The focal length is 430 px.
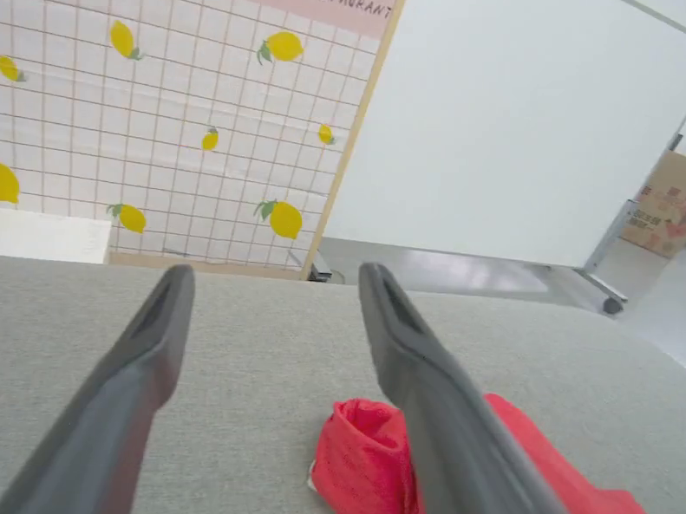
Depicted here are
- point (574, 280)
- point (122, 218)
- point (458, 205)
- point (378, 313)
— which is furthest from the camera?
point (574, 280)

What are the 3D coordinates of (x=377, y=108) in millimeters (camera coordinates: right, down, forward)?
(83, -371, 1082)

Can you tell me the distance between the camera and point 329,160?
91.3 cm

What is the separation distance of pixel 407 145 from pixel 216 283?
889mm

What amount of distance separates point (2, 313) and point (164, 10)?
23.48 inches

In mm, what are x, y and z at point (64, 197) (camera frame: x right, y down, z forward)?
(-544, -119, 743)

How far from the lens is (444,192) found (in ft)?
4.312

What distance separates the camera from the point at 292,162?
88.3cm

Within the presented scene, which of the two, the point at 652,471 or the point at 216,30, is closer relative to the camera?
the point at 652,471

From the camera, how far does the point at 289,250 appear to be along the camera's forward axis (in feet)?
3.287

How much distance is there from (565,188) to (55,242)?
1480 mm

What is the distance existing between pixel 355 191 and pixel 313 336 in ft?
2.815

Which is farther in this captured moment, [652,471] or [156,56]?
[156,56]

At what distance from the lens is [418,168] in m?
1.234

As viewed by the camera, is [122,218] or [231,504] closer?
[231,504]

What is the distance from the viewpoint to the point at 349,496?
0.775ft

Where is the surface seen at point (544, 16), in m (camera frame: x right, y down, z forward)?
(0.493, -0.600, 1.129)

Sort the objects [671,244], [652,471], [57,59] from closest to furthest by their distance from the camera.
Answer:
1. [652,471]
2. [57,59]
3. [671,244]

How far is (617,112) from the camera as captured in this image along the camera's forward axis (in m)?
1.398

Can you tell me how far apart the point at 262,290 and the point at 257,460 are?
0.624ft

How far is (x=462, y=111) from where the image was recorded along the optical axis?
1.186 meters

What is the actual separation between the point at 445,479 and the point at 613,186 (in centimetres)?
176.9

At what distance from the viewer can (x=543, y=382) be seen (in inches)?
17.47
